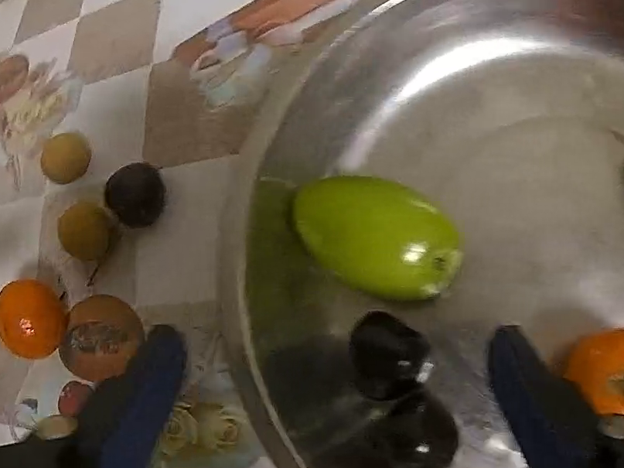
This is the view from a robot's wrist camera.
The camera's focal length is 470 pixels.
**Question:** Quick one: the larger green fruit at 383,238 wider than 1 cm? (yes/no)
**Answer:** Yes.

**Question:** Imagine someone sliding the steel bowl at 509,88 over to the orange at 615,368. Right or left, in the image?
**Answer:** right

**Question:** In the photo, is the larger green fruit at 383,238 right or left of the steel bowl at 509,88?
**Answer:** left

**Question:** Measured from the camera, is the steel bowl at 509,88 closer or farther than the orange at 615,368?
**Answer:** farther

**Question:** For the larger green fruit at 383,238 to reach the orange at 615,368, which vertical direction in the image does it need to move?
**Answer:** down

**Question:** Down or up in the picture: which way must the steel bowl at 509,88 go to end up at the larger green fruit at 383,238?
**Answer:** down

